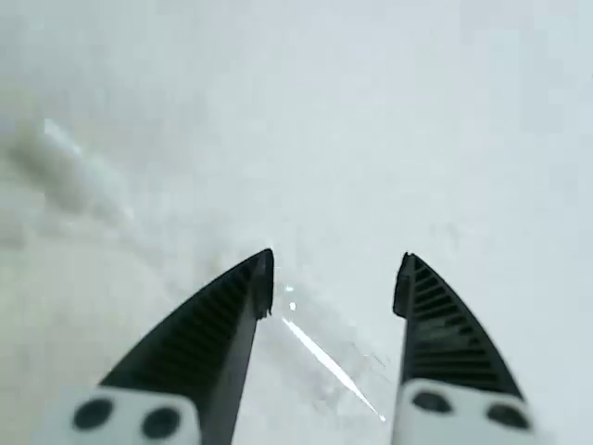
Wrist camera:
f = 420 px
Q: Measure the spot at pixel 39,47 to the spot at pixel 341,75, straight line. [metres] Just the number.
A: 0.189
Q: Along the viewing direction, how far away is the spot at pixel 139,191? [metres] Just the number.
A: 0.238
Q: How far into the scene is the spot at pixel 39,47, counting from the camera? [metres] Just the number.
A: 0.238
